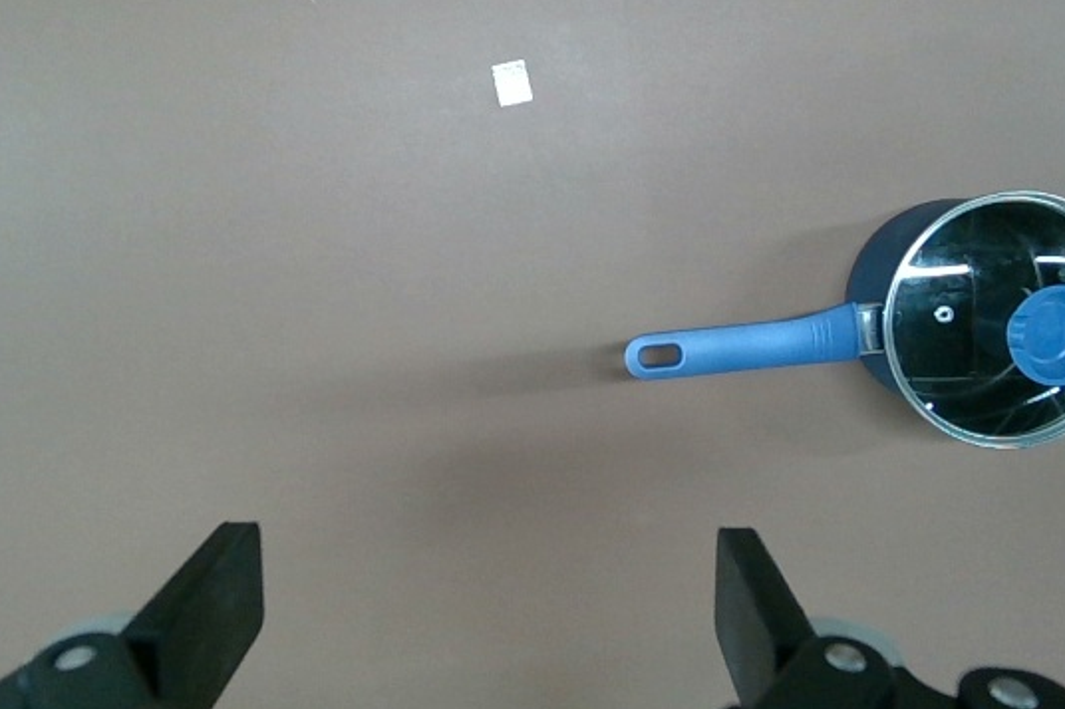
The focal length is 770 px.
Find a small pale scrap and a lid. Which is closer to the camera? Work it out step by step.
Small pale scrap: at (509, 74), depth ≈ 57.4 cm
Lid: at (1014, 306), depth ≈ 50.8 cm
Comparison: 50.8 < 57.4
Closer to the camera: lid
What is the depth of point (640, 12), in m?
0.571
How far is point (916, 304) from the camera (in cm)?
50.9
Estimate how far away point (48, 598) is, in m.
0.603
